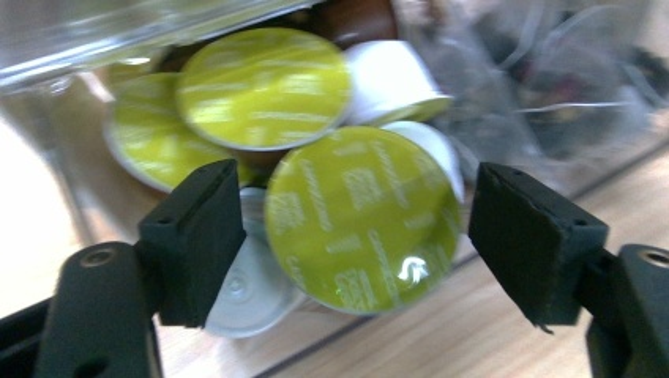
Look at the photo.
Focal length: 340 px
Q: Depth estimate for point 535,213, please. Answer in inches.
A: roughly 3.0 inches
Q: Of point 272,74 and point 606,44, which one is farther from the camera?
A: point 606,44
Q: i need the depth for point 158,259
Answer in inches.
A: roughly 2.7 inches
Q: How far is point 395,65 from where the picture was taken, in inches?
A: roughly 4.8 inches
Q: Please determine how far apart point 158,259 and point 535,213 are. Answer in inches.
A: roughly 3.2 inches
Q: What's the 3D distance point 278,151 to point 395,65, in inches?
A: roughly 2.1 inches
